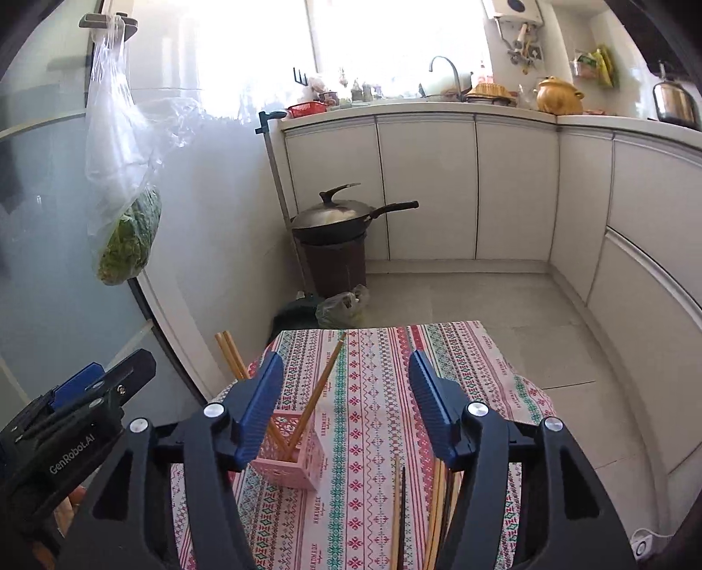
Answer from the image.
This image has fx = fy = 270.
From the viewpoint of this shot, is the surface at (x=220, y=179) under 0.4 metres away? (yes/no)
No
From the viewpoint of this shot, is the surface at (x=435, y=81) under 0.6 metres away? (yes/no)
No
From the viewpoint of this shot, is the surface at (x=258, y=508) under 0.14 metres away? (yes/no)
No
From the viewpoint of this shot, is the surface at (x=289, y=295) under 0.84 metres away? (yes/no)
No
From the viewpoint of this shot, is the surface at (x=360, y=449) under 0.6 metres away? (yes/no)
Yes
From the viewpoint of this shot, is the surface at (x=402, y=272) under 0.9 metres away? (yes/no)
No
How far from the camera would you say the surface at (x=395, y=214) is in metres? Just the number.
1.130
